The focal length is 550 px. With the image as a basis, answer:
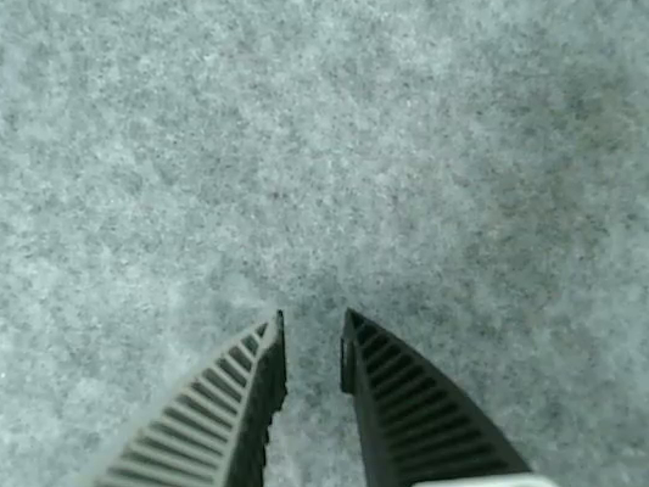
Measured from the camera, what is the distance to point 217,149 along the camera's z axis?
141 millimetres

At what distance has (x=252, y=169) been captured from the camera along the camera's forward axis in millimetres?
141

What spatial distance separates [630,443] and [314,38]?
133 mm

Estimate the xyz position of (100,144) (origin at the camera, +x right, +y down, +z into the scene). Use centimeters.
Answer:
(-5.6, -2.5, 14.0)

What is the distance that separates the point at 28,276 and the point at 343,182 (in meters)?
0.082

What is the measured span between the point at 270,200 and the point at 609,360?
98 mm

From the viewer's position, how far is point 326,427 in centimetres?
14.0

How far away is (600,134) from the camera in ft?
0.464

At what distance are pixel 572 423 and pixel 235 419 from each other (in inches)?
3.71

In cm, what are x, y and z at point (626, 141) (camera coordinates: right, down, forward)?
(7.8, -2.6, 14.2)

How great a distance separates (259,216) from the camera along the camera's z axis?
14.0cm

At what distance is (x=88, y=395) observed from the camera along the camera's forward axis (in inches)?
5.47

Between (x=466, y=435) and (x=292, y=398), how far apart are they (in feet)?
0.202

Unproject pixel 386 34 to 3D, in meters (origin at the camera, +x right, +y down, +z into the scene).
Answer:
(0.016, -0.052, 0.140)

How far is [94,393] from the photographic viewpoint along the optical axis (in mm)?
139

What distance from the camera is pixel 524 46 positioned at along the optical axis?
141 millimetres

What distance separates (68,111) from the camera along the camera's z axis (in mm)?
141

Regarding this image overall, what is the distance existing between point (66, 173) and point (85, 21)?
0.038 m
